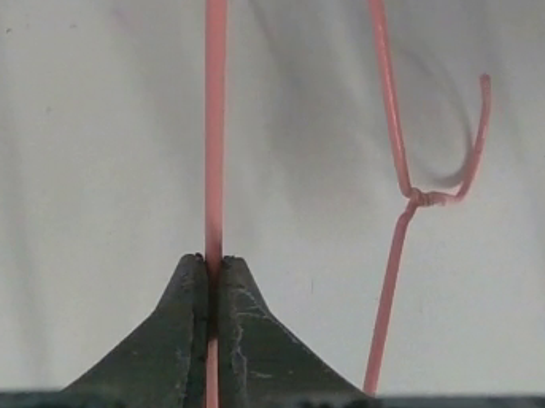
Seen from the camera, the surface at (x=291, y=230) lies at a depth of eleven inches.
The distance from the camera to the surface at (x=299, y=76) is eleven inches.
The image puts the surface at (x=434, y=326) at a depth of twelve inches.
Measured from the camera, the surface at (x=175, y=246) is ten inches away.
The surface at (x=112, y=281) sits ten inches from the camera.
